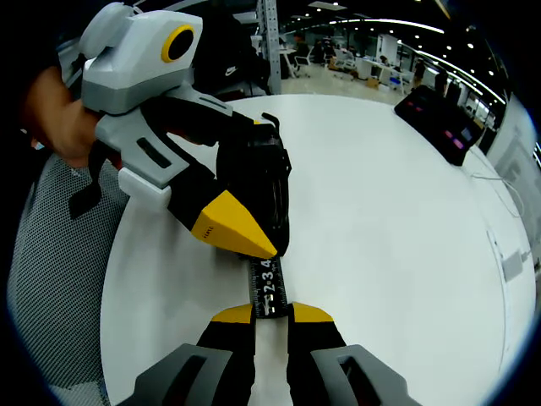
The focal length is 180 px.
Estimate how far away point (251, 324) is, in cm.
7.7
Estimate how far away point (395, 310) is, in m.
0.109
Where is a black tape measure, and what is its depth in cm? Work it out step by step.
Position in the image: (267, 288)
Opposite edges: (250, 288), (284, 286)
Apparent size = sqrt((284 - 250)^2 + (288 - 286)^2) = 34 px
Actual size ≈ 2.3 cm
Depth = focal length * actual size / apparent size = 180 * 2.3 / 34 = 12.2 cm
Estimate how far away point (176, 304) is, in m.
0.126
